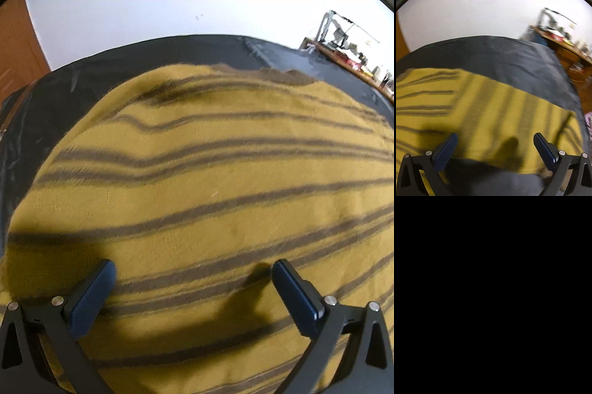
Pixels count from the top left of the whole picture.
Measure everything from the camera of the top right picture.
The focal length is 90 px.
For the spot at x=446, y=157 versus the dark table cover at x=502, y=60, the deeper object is the dark table cover at x=502, y=60.
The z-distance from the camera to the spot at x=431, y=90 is 0.179 metres.
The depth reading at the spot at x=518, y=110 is 0.170 metres.
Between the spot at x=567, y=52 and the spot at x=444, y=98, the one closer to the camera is the spot at x=444, y=98.
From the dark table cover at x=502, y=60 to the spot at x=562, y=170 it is 0.269 metres.
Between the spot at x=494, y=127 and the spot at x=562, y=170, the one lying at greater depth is the spot at x=494, y=127.
